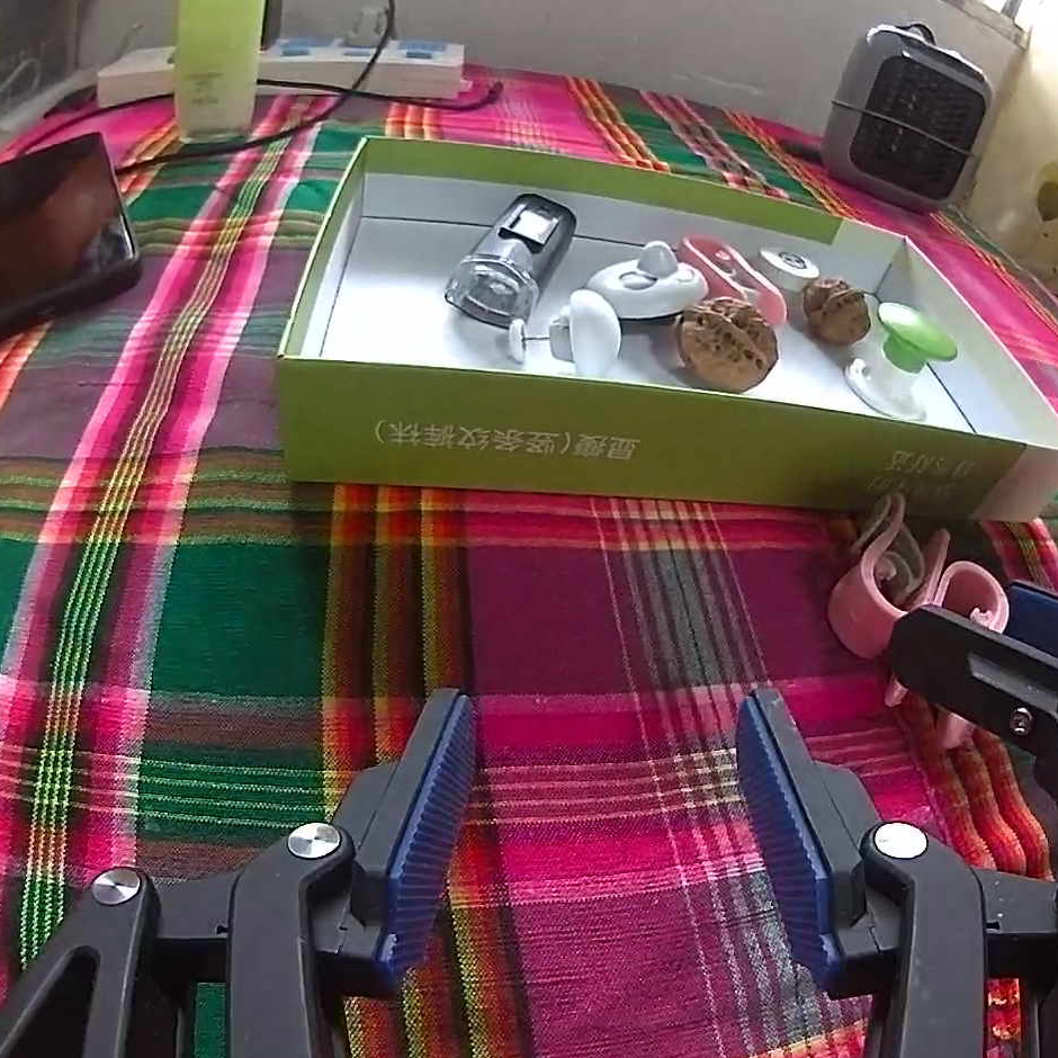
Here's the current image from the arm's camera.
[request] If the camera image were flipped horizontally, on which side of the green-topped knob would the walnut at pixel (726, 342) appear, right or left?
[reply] right
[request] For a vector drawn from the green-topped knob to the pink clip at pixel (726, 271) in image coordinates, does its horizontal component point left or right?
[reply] left
